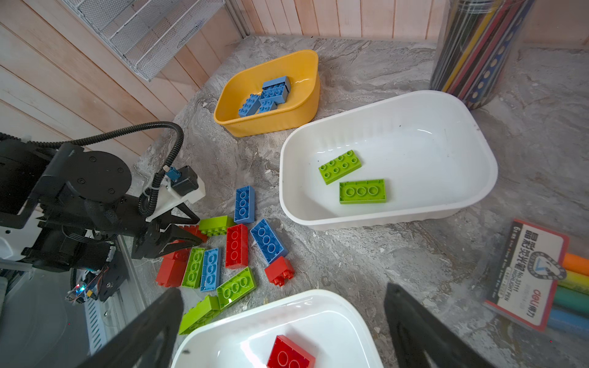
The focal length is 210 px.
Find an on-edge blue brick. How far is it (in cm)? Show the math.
Location: (244, 193)
Edges: (244, 186), (244, 223)
Span in the image = 223 - 186 = 37 px
Real span ≈ 7.0 cm
Distance = focal length · real span / span in the image = 210 · 7.0 / 37 = 39.7 cm
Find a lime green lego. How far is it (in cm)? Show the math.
Location: (344, 164)
Edges: (321, 176), (357, 157)
Span in the image = √((357 - 321)² + (176 - 157)²) = 41 px
Real span ≈ 6.4 cm
Distance = focal length · real span / span in the image = 210 · 6.4 / 41 = 32.8 cm
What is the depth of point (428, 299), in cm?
23.3
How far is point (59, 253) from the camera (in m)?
0.384
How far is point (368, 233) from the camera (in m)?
0.290
